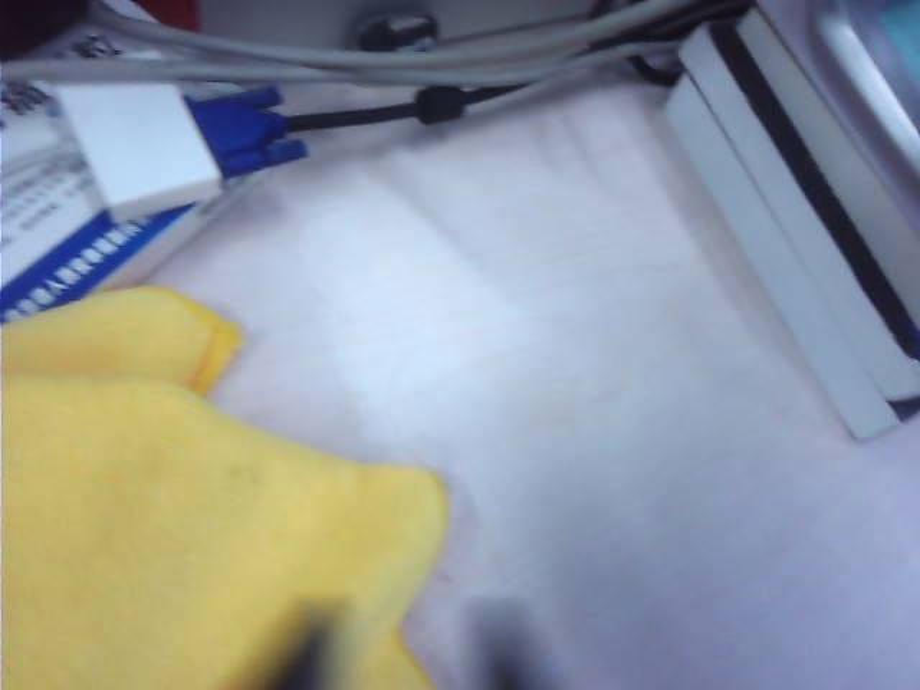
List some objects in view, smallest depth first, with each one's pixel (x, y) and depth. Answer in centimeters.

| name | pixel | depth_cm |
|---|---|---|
| gray cable | [53, 69] | 22.3 |
| blue and white package | [59, 243] | 22.3 |
| white adapter | [145, 153] | 22.8 |
| black cable | [431, 105] | 29.5 |
| silver electronic device | [801, 118] | 31.0 |
| gray cable | [617, 23] | 33.6 |

